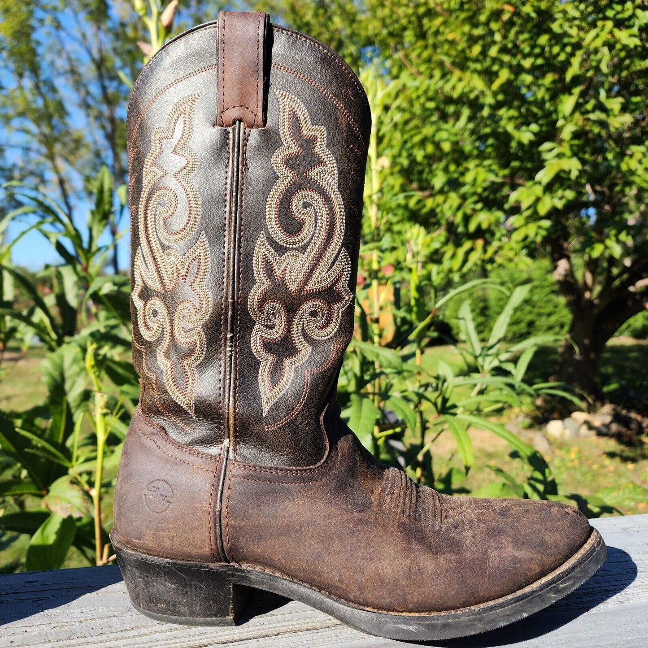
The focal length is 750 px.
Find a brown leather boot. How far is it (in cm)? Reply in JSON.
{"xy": [279, 371], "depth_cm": 47.5}
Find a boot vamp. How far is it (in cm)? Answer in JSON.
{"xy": [391, 535], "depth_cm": 47.3}
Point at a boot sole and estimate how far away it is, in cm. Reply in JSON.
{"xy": [235, 583], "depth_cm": 47.5}
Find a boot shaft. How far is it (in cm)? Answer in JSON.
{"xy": [244, 236], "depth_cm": 46.0}
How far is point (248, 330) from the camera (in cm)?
46.8
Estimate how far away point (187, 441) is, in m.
0.480
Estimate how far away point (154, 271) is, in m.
0.479
